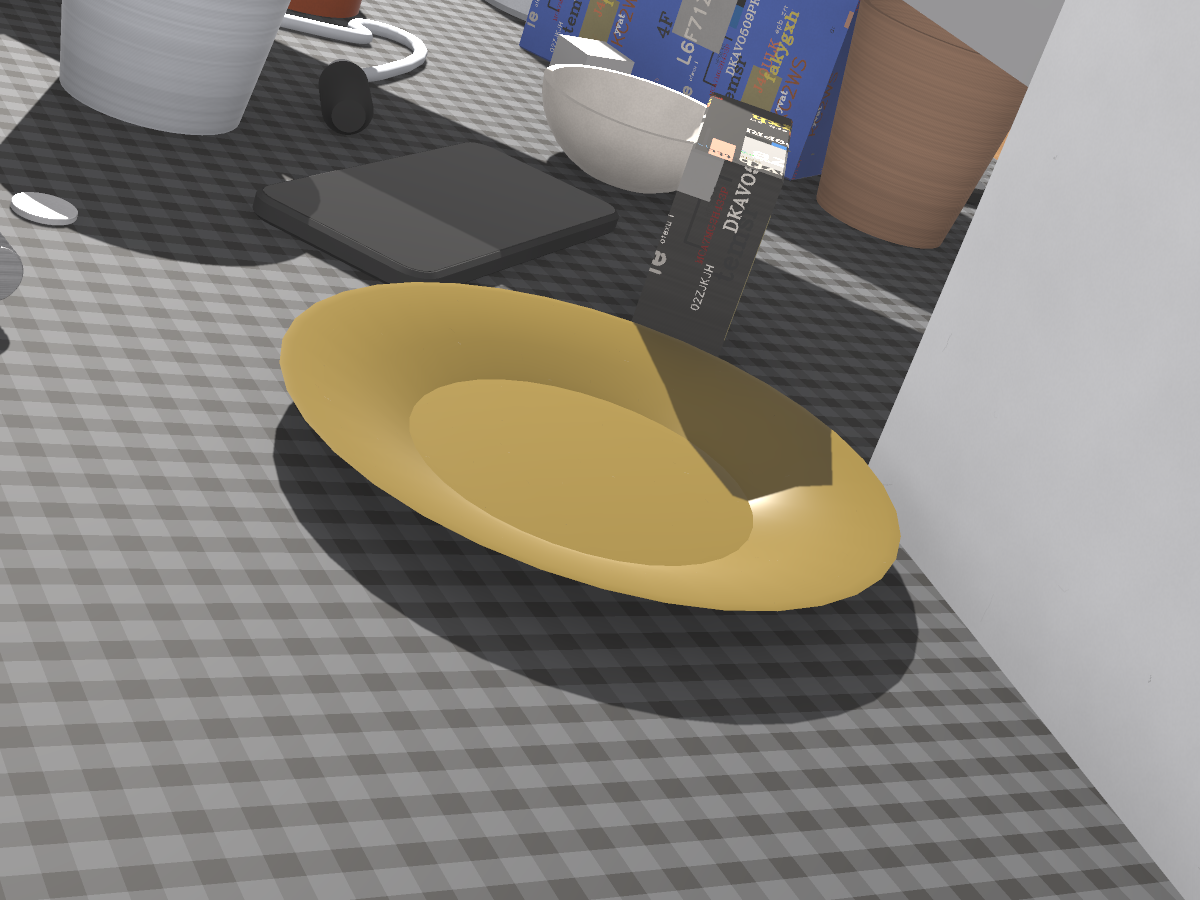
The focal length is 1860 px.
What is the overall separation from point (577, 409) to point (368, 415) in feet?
0.257

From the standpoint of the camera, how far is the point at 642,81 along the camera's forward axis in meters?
0.774

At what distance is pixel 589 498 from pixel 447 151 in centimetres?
24.4

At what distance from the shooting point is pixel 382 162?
0.647 meters

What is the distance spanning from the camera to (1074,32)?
47.8 centimetres

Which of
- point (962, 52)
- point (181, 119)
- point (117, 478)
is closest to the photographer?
point (117, 478)

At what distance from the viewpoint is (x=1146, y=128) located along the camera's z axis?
0.447m

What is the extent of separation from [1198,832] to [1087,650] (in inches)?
2.17

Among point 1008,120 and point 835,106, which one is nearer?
point 1008,120

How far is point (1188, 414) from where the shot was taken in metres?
0.421

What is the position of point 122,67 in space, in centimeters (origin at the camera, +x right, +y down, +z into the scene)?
(-15.8, -12.7, 61.6)

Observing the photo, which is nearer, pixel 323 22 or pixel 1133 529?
pixel 1133 529

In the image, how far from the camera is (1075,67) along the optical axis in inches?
18.72

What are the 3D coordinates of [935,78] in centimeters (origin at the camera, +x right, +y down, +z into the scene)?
(13.5, -15.0, 75.0)

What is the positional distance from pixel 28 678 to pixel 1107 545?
246 mm

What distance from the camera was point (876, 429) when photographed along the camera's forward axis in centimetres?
59.2

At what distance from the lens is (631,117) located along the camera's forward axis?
77.6 centimetres
